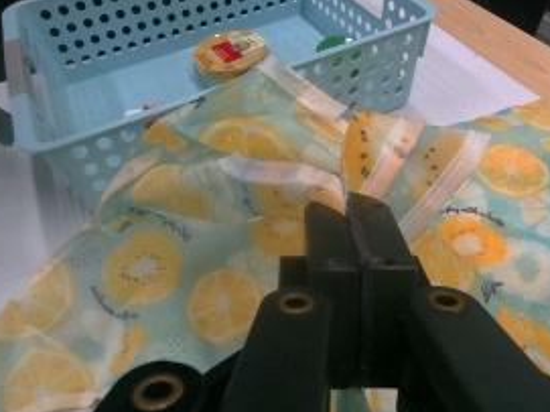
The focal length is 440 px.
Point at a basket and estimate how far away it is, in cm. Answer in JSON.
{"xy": [102, 37], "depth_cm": 41.2}
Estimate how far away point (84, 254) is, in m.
0.264
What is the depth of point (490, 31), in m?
0.490
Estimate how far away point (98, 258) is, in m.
0.264
